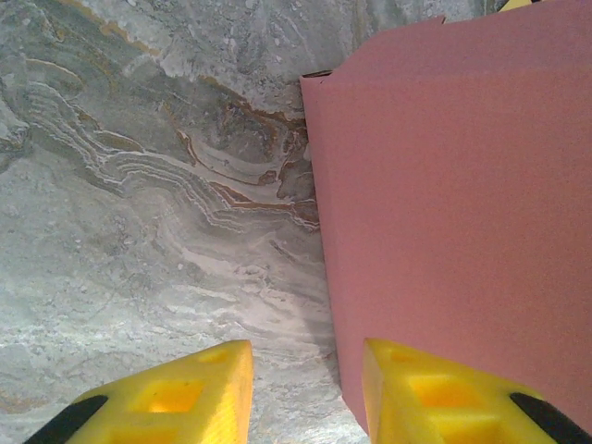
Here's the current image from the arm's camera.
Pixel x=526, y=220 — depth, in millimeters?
83 mm.
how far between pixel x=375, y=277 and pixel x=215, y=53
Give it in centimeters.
11.4 cm.
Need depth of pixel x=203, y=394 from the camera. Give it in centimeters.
6.5 cm.
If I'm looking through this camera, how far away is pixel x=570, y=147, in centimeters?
7.1 cm.
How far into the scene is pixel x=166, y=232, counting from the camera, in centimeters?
15.3 cm.
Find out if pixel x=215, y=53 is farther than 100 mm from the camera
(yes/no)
Yes.
